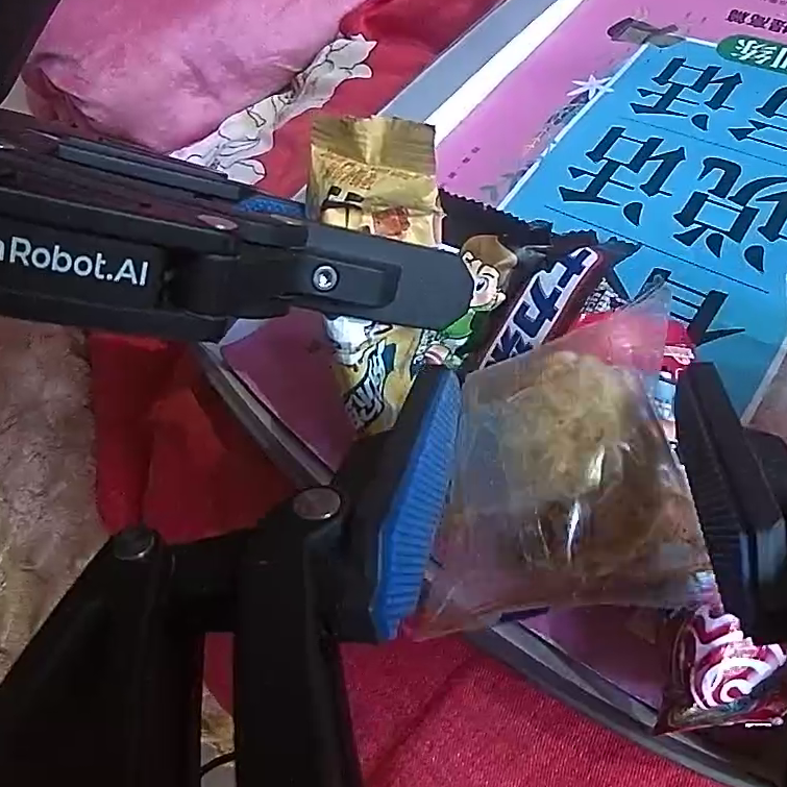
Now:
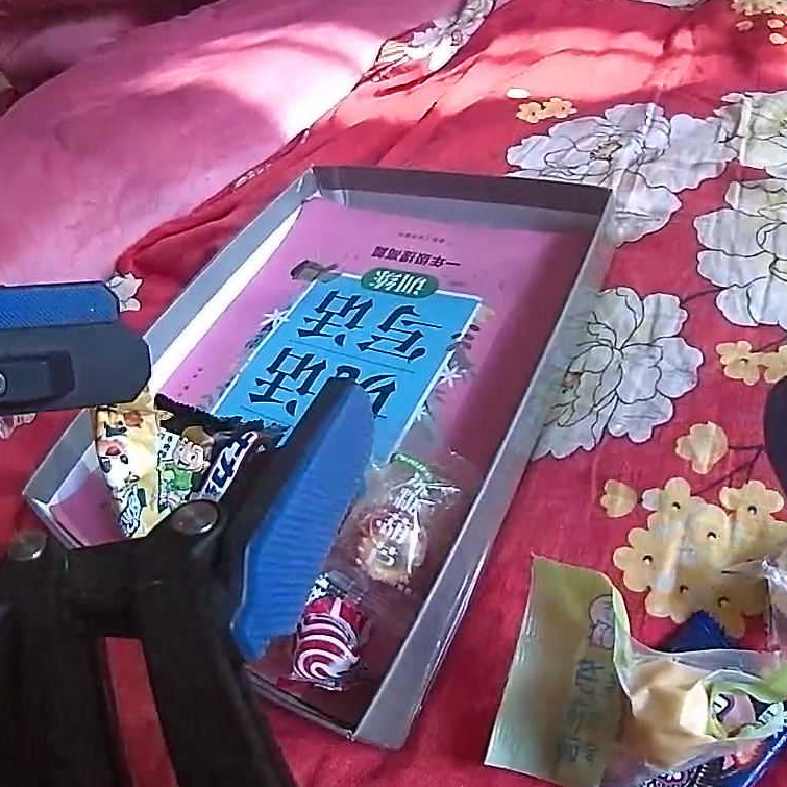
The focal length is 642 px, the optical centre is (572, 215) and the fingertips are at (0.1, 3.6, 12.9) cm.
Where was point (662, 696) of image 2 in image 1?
out of view
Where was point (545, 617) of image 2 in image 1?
out of view
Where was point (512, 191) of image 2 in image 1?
out of view
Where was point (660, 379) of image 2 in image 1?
out of view
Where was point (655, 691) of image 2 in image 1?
out of view
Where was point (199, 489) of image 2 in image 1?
[490, 342]
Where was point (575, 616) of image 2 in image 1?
out of view
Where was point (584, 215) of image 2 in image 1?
out of view
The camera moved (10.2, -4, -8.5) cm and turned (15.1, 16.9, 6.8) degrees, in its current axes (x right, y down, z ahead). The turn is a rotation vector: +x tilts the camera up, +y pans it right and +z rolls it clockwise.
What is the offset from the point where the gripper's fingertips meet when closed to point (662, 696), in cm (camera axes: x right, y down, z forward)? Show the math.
Match in image 1: out of view, so can't triangulate
Depth by eye ≈ 13.7 cm
Right of the camera ≈ 2.4 cm
Down from the camera ≈ 13.1 cm
Offset = (right, down, depth) - fingertips = (2.4, 13.1, 13.7) - (0.1, 3.6, 12.9) = (2.3, 9.5, 0.8) cm
Would the fingertips close on that exact spot? no
